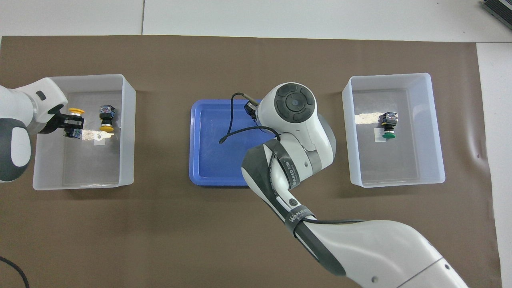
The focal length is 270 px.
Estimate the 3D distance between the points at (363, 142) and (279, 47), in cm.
42.0
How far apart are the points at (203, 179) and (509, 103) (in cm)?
102.7
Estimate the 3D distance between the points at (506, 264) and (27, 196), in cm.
149.1
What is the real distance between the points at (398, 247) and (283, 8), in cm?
85.5
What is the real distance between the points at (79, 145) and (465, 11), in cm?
137.5
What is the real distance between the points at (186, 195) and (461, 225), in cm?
85.9
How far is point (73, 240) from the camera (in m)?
0.820
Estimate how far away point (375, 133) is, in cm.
88.8
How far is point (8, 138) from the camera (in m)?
0.466
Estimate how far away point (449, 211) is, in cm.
85.6
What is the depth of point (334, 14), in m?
0.952
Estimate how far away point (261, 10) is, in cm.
95.2
